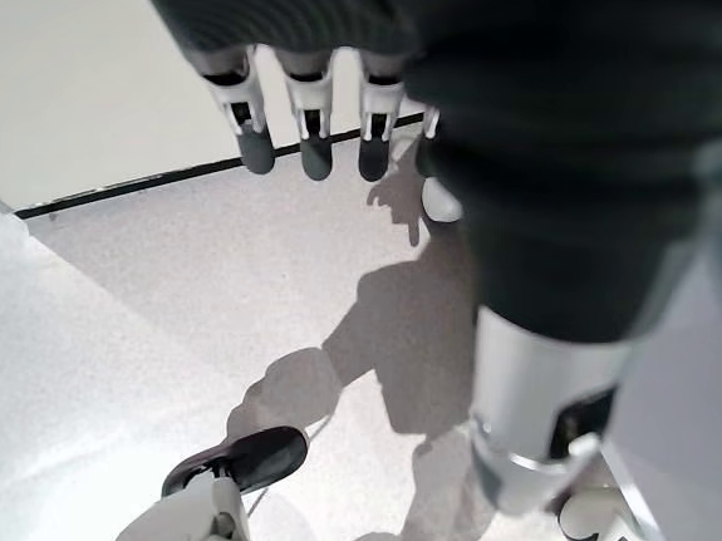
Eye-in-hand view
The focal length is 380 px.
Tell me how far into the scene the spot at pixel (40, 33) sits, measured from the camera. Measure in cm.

It's 35.5 centimetres away.

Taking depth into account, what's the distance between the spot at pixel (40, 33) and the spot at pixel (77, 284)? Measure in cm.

About 31.2 centimetres.

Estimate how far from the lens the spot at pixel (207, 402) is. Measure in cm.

50.5 centimetres, roughly.

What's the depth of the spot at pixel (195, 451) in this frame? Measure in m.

Its depth is about 0.478 metres.

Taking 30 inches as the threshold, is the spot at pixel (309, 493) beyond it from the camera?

no

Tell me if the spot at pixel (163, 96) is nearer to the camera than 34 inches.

yes

